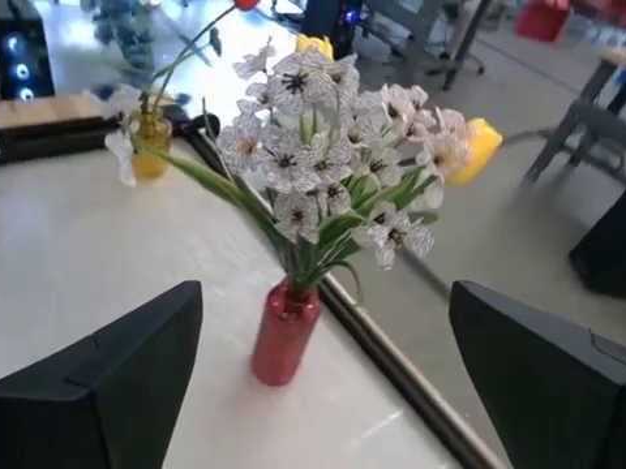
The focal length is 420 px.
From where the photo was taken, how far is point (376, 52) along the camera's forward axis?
385.3cm

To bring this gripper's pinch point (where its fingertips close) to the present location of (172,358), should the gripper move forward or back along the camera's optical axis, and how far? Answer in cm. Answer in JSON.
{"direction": "back", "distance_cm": 2.6}

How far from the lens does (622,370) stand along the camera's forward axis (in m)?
0.065

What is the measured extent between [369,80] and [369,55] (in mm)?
564

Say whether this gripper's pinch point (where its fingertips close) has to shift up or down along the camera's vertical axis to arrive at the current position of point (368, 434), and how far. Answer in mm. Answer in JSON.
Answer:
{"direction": "down", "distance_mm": 188}

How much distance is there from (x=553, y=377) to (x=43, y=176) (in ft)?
2.268

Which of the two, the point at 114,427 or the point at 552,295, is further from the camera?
the point at 552,295

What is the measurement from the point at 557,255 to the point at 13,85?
2.835 metres

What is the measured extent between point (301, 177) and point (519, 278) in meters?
2.110

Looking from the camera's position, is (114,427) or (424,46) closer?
(114,427)

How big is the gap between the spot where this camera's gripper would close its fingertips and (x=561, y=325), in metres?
0.049

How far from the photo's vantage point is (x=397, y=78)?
3.557m

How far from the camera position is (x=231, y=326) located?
0.490 meters

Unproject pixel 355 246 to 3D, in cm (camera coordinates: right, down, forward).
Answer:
(3.2, 0.9, 32.6)

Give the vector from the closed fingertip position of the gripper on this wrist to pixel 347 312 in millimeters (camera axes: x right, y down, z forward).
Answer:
(36, 79, 422)

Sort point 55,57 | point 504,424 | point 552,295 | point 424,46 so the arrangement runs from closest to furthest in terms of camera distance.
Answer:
point 504,424, point 552,295, point 55,57, point 424,46

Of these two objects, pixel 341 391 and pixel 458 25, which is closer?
pixel 341 391

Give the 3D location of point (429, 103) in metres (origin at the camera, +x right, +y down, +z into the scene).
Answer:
(0.937, -1.058, 3.422)

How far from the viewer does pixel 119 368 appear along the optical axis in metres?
0.062

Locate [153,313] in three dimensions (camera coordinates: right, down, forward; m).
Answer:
(-0.031, 0.015, 0.082)

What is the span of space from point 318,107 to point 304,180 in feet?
0.141

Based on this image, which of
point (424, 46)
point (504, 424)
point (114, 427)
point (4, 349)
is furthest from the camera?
point (424, 46)

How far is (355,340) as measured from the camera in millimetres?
517

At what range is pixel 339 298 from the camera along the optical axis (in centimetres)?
54.6

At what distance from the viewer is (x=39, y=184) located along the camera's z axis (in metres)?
0.586

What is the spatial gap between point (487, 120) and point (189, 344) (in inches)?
147.10

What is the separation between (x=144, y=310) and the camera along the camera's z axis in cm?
8.2
